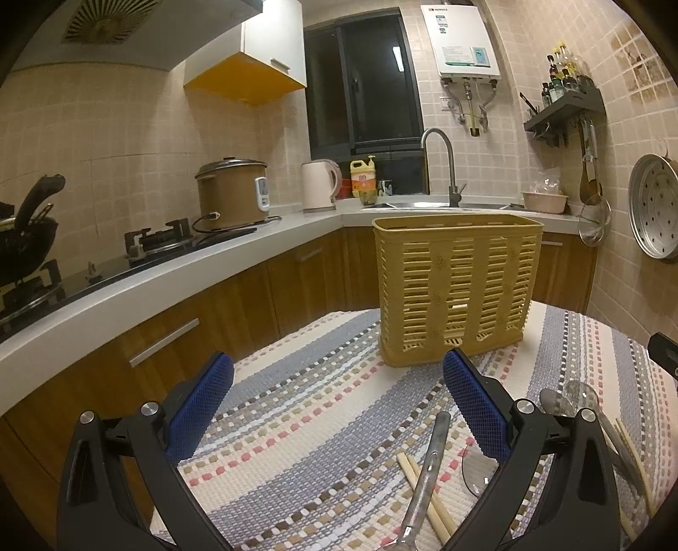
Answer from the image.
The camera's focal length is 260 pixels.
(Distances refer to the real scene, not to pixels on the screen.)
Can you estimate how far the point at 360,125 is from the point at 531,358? 154.3 centimetres
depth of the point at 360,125 137.6 centimetres
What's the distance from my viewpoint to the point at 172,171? 82.4 centimetres
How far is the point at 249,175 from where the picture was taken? 78.8 centimetres
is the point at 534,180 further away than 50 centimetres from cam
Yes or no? yes
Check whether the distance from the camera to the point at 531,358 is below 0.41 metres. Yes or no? yes
